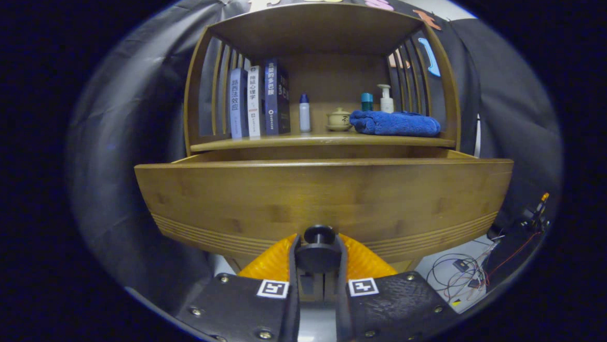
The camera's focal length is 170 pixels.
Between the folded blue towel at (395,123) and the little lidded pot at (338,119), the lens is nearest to the folded blue towel.
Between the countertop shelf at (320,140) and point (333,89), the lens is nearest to the countertop shelf at (320,140).
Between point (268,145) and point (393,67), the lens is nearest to point (268,145).
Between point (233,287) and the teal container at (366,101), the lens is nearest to point (233,287).
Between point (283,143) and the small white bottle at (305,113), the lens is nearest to point (283,143).
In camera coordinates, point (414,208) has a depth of thirteen centimetres.
